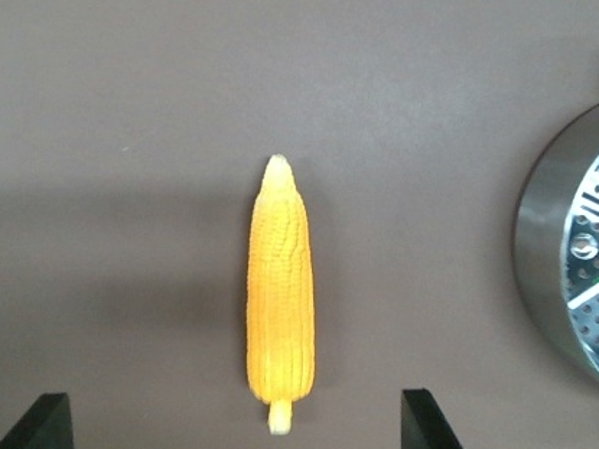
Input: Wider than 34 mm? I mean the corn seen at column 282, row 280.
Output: yep
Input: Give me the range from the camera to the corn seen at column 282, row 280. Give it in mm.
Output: approximately 378 mm
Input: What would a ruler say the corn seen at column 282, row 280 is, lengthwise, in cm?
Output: approximately 20.0 cm
